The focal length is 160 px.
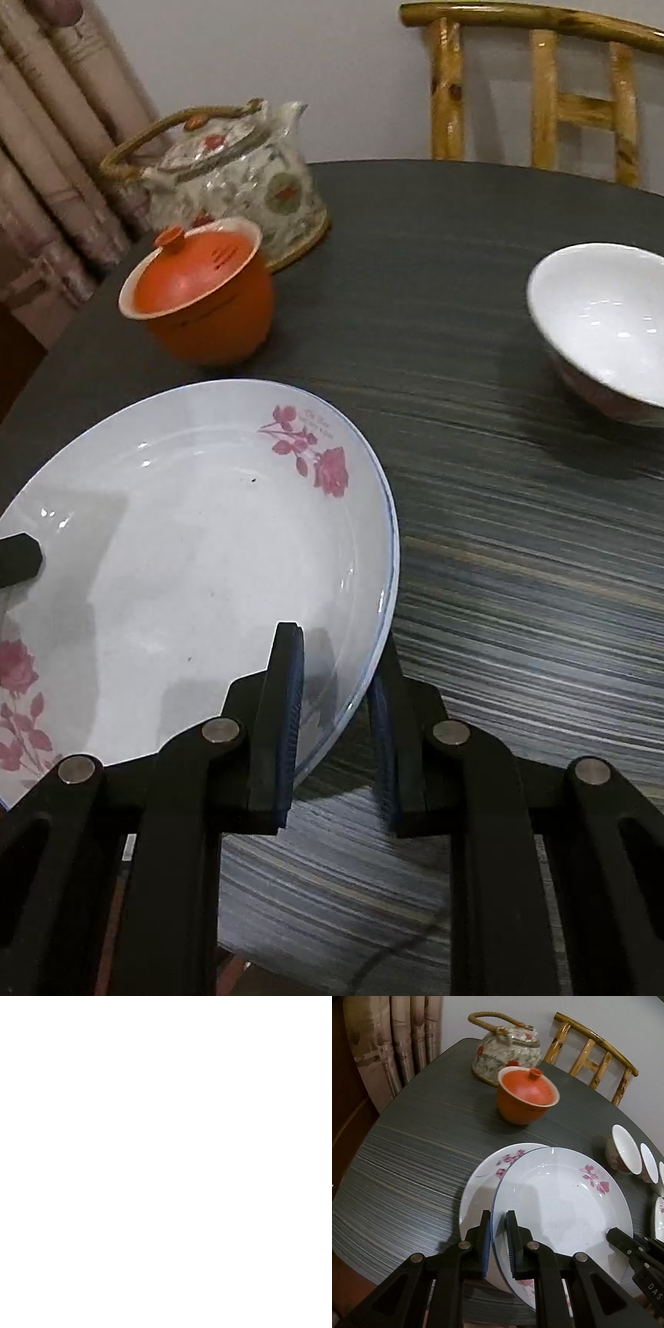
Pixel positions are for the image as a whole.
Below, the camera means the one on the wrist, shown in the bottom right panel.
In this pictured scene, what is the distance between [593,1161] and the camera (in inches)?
6.43

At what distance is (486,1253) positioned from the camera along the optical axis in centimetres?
7.2

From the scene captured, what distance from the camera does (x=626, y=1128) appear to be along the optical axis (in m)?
0.384

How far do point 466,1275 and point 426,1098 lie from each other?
0.263 meters

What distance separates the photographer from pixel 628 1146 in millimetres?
272

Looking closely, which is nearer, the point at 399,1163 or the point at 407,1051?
the point at 399,1163

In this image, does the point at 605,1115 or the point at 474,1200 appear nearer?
the point at 474,1200

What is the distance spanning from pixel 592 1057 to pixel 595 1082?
11.4 centimetres

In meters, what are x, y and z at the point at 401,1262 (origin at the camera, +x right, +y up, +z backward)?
(-0.116, -0.117, -0.131)

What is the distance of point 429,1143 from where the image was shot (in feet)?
0.667

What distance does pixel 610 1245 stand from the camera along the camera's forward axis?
132 mm

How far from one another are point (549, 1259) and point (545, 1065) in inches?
18.80

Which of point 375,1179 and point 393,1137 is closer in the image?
point 375,1179

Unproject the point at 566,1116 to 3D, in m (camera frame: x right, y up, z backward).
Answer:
(0.144, 0.098, -0.300)

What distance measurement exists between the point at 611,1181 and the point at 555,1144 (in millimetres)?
120

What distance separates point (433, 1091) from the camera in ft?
0.801

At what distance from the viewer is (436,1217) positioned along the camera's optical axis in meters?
0.167
